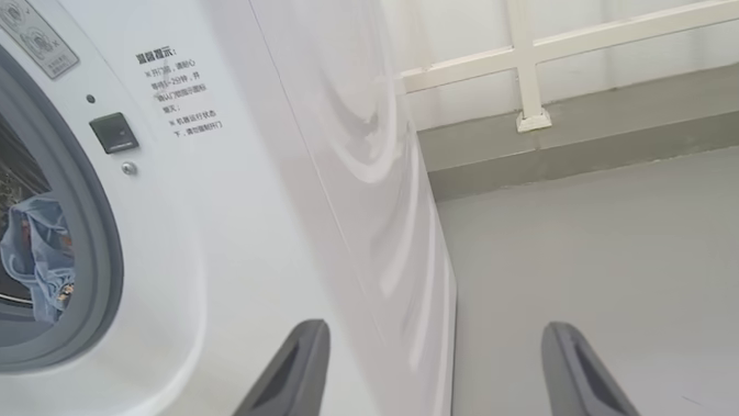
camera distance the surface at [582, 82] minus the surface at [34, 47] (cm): 93.2
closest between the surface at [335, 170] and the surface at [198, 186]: surface at [198, 186]
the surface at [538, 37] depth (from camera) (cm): 118.8
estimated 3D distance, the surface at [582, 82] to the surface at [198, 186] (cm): 113.5
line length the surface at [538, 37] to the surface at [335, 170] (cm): 93.4
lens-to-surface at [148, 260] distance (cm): 38.9
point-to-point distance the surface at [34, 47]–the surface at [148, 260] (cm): 14.2
